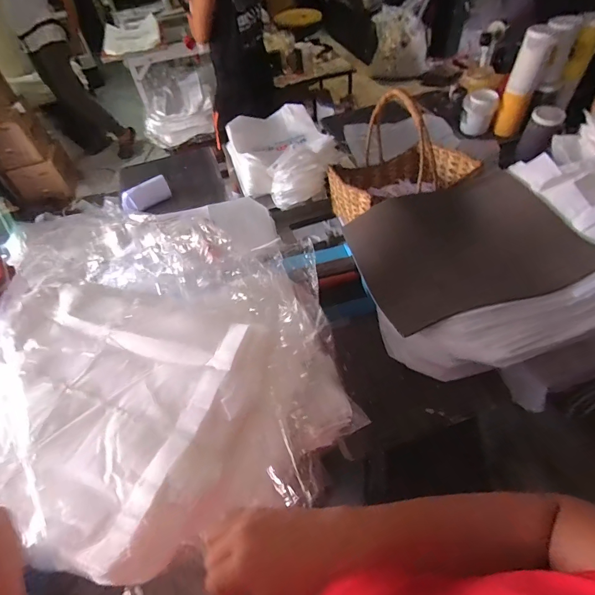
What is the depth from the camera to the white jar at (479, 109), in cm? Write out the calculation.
Opposite edges: (479, 89), (479, 136)
Physical size across the view ≈ 18.0 cm
Apparent size = 136 - 89 = 47 px
Focal length ≈ 360 px
Depth = focal length · physical size / apparent size = 360 · 18.0 / 47 = 137.9 cm
